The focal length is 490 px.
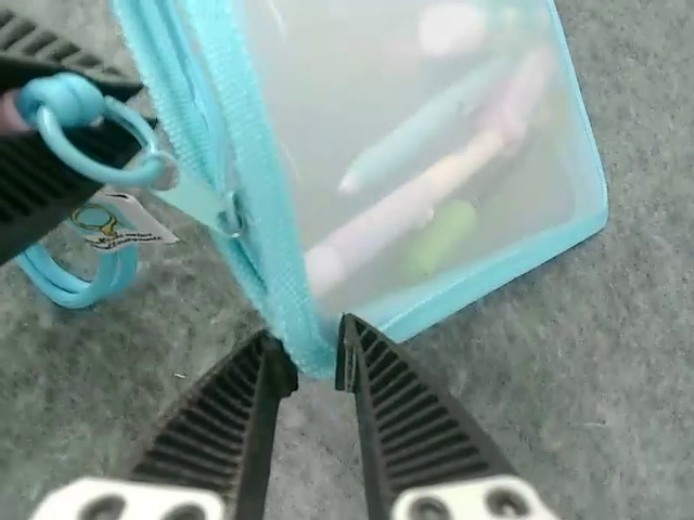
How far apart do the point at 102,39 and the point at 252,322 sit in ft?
0.456

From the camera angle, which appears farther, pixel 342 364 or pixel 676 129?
pixel 676 129

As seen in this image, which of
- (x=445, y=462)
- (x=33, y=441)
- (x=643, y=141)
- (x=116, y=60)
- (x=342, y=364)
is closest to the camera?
(x=445, y=462)

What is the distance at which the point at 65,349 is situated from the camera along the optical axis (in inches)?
7.23

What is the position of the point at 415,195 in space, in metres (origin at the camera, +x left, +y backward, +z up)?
(-0.024, -0.193, 0.026)

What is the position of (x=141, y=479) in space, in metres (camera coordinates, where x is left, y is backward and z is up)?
(0.034, -0.079, -0.035)

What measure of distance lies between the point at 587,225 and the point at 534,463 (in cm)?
11.4

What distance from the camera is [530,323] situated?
225mm

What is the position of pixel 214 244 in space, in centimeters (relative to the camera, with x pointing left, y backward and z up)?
(5.9, -20.2, 0.7)

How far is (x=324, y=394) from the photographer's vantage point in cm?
20.0

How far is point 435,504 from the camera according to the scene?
75 mm

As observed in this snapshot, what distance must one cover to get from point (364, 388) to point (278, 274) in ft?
0.138

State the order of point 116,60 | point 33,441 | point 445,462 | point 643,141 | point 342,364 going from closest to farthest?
point 445,462
point 342,364
point 33,441
point 116,60
point 643,141

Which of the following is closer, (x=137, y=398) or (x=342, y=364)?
(x=342, y=364)

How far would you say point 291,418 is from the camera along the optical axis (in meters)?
0.195

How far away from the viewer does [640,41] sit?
0.907 feet

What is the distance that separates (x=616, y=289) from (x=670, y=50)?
150 millimetres

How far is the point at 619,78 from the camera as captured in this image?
0.269 m

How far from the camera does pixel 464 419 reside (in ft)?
0.313

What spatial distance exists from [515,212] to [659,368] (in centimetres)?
10.5

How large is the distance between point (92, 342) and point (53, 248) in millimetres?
40

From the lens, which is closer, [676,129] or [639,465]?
[639,465]

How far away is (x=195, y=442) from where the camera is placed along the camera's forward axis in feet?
0.293
